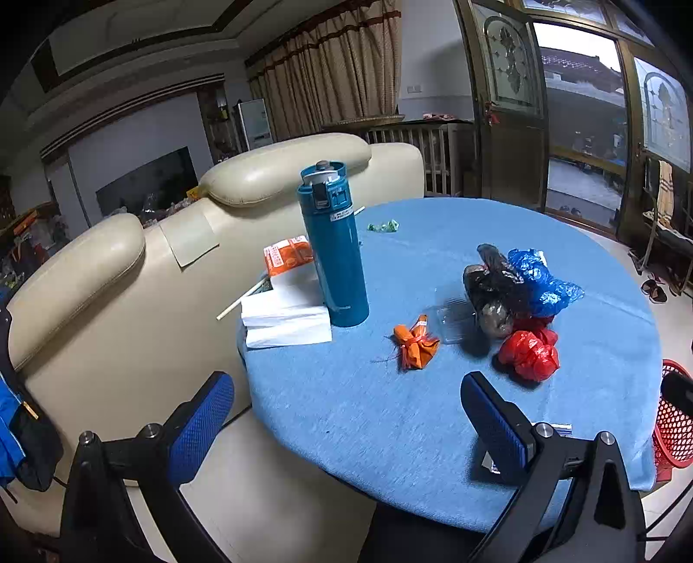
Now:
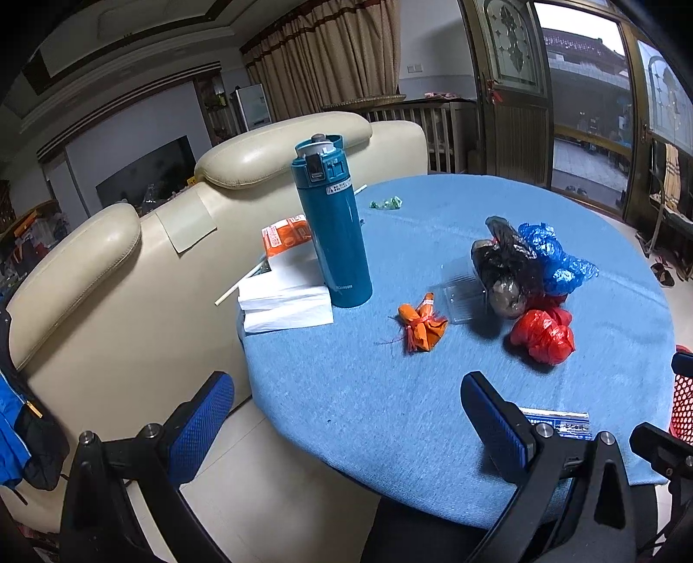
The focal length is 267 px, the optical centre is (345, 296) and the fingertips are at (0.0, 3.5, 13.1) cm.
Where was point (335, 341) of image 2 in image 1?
[334, 358]
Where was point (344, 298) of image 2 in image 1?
[342, 318]
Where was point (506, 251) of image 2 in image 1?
[496, 277]
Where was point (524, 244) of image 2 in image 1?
[512, 270]
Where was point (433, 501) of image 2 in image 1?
[425, 505]
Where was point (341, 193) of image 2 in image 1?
[343, 220]
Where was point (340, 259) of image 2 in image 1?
[339, 280]
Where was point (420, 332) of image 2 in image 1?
[413, 351]
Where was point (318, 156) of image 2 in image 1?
[323, 185]
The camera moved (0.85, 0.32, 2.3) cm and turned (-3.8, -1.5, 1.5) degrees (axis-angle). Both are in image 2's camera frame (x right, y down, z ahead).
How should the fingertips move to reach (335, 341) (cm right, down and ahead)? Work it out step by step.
Match in image 1: (334, 358)
Lens distortion: small
Corrected for the turn = (334, 358) rotated by (3.8, 1.5, -1.5) degrees = (342, 340)
Shift in x = 342 − 335 = 7 px, too small to triangulate
Depth by eye ≈ 34.6 cm
Right of the camera = (x − centre x) × depth / focal length = (335 − 345) × 34.6 / 267 = -1.3 cm
Down from the camera = (y − centre y) × depth / focal length = (341 − 296) × 34.6 / 267 = 5.8 cm
Offset = (right, down, depth) − fingertips = (-1.3, 5.8, 34.6) − (0.0, 3.5, 13.1) = (-1.3, 2.3, 21.5) cm
Between the fingers? no
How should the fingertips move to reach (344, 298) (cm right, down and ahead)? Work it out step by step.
Match in image 1: (342, 318)
Lens distortion: small
Corrected for the turn = (342, 318) rotated by (3.8, 1.5, -1.5) degrees = (349, 300)
Shift in x = 349 − 344 = 5 px, too small to triangulate
Depth by eye ≈ 38.2 cm
Right of the camera = (x − centre x) × depth / focal length = (344 − 345) × 38.2 / 267 = -0.1 cm
Down from the camera = (y − centre y) × depth / focal length = (298 − 296) × 38.2 / 267 = 0.3 cm
Offset = (right, down, depth) − fingertips = (-0.1, 0.3, 38.2) − (0.0, 3.5, 13.1) = (-0.1, -3.2, 25.1) cm
Between the fingers? no
